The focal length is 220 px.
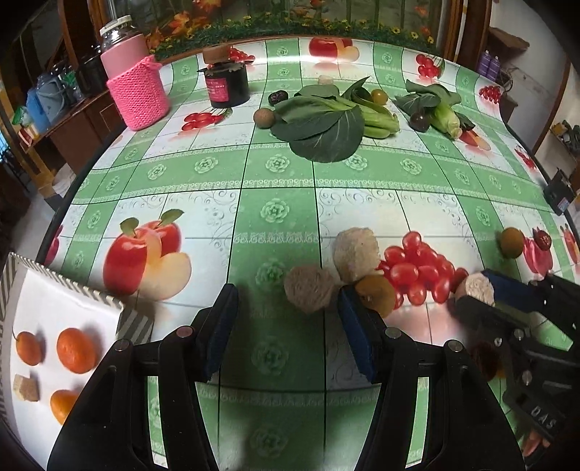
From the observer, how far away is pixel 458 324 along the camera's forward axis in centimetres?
10.8

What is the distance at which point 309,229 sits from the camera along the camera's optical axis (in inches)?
5.94

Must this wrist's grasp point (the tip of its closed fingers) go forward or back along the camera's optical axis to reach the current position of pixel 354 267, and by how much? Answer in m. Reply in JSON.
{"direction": "back", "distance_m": 0.018}

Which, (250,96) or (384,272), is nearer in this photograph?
(384,272)

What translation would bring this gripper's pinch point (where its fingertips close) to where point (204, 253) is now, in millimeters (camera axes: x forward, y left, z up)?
(13, 56, 23)

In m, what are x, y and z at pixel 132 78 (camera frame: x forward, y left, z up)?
(0.182, 0.203, 0.207)

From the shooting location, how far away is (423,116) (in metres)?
0.21

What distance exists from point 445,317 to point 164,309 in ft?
0.60

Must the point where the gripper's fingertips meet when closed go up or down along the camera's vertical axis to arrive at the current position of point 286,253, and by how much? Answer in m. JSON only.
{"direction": "up", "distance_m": 0.025}

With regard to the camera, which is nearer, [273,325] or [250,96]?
[273,325]

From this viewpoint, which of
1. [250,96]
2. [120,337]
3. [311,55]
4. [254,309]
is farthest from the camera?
[311,55]

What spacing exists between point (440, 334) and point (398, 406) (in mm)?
93

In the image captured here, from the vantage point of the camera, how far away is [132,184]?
18.8 cm

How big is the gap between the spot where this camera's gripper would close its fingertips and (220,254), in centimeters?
5.1

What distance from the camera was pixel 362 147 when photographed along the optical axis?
19.8 cm

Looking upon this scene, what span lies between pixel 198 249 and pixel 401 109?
1.027ft

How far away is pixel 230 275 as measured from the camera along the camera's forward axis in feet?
0.45

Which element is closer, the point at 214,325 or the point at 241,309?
the point at 214,325

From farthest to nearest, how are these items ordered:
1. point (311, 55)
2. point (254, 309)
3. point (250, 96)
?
point (311, 55) → point (250, 96) → point (254, 309)

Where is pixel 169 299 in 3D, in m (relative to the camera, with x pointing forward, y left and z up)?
(0.127, 0.077, -0.040)

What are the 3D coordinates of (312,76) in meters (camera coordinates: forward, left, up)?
(0.307, -0.042, 0.272)

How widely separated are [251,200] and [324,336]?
10.8 centimetres

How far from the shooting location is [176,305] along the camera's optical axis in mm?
125

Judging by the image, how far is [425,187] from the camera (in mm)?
169

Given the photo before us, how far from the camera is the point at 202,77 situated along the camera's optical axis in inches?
12.70

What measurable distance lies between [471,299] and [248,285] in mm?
137

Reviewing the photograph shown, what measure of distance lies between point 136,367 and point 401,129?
0.31 meters
